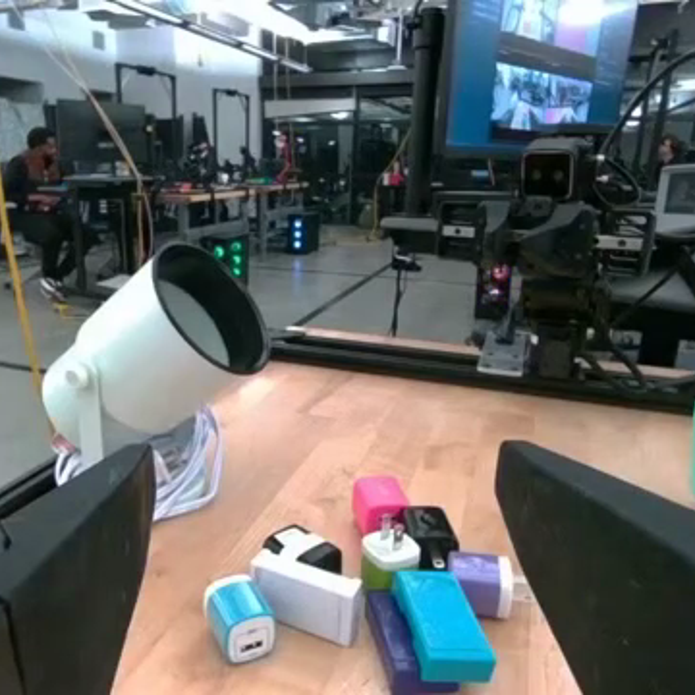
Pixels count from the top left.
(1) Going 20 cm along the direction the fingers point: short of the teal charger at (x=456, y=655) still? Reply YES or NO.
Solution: NO
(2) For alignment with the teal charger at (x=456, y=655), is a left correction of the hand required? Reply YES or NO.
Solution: NO
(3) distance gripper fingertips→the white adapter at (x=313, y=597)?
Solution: The fingertips are 26.1 cm from the white adapter at (x=313, y=597).
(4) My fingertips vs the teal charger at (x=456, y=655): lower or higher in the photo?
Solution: In the photo, the fingertips appear higher than the teal charger at (x=456, y=655).
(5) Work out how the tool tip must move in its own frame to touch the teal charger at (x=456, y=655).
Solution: The fingertips will meet the teal charger at (x=456, y=655) after a gripper-frame move of 8.1 cm to the right, 18.2 cm down and 13.5 cm forward.
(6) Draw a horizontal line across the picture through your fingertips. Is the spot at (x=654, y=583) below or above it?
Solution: The spot at (x=654, y=583) appears below the fingertips in the picture.
